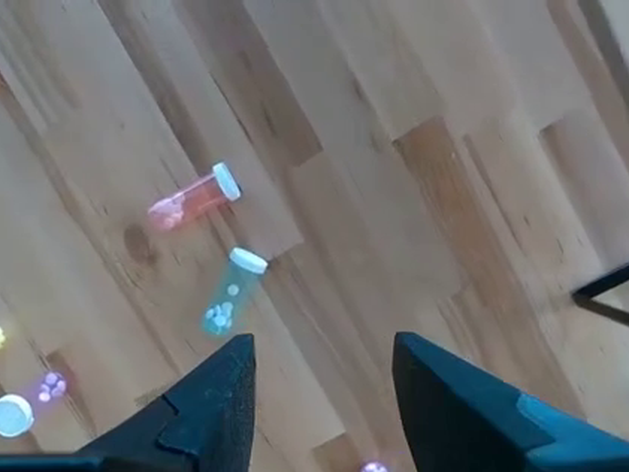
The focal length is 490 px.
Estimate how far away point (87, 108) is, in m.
0.35
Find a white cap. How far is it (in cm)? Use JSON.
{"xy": [9, 413], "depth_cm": 33.8}
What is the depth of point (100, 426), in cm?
37.8
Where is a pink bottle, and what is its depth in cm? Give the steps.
Pixel: (214, 188)
Edges: (155, 226), (233, 177)
Span in the image = sqrt((233 - 155)**2 + (226 - 177)**2) = 92 px
Physical span ~ 6.8 cm
Distance from the camera = focal length * physical span / span in the image = 490 * 6.8 / 92 = 36.2 cm
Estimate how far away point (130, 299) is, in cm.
36.5
